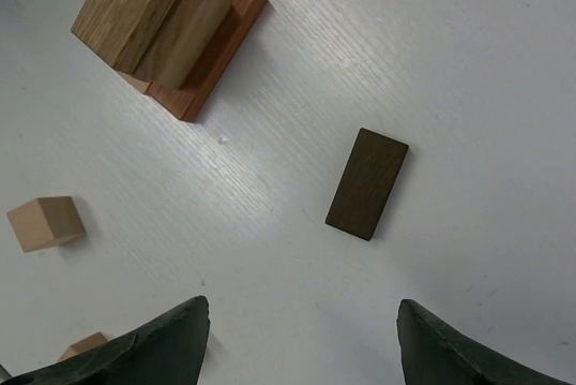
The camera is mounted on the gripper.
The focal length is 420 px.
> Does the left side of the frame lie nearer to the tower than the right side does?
yes
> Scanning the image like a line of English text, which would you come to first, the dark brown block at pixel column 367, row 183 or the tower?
the tower
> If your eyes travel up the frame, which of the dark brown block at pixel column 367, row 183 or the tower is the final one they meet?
the tower
